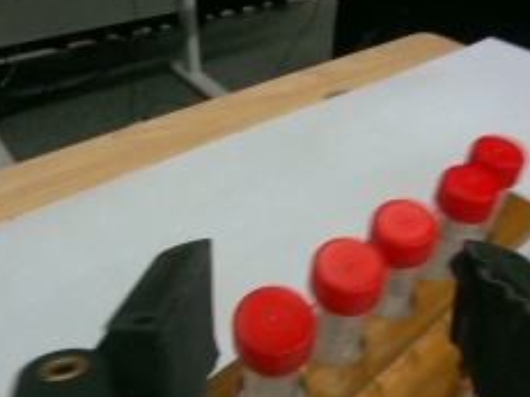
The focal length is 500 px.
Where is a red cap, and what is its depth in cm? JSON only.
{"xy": [274, 322], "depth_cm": 13.2}
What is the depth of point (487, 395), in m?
0.09
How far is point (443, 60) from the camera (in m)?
0.57
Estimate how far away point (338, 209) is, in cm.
36.9
